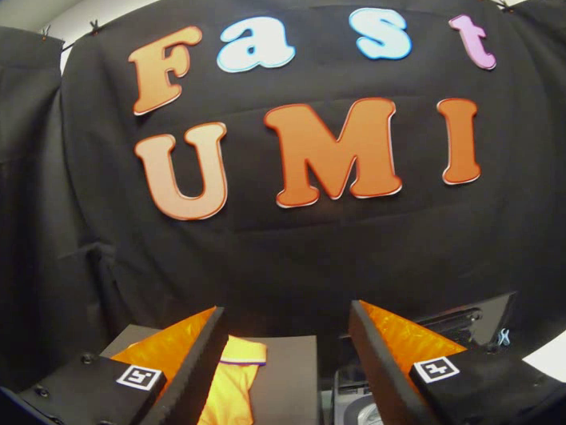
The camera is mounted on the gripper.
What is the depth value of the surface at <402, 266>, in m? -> 0.769 metres
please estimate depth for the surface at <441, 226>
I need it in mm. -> 731 millimetres
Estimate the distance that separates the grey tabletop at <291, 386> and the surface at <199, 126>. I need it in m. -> 0.733 metres
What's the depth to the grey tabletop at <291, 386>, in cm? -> 28.7 centimetres
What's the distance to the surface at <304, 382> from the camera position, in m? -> 0.293 metres
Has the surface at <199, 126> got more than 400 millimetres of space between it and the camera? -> yes
